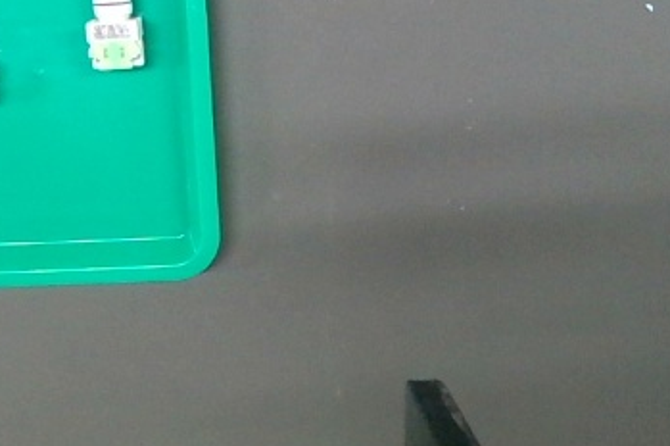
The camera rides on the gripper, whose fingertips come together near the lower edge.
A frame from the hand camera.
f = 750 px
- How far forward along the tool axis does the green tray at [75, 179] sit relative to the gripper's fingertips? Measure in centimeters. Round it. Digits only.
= 42
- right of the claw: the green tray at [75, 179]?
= No.
